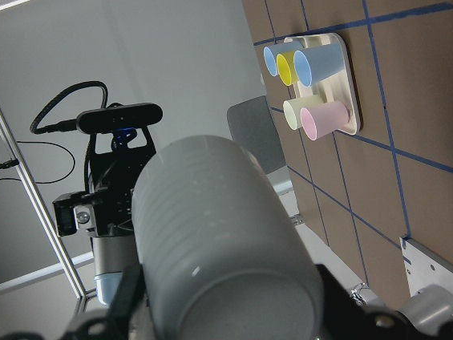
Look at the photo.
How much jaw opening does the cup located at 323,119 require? Something like 6.2 cm.
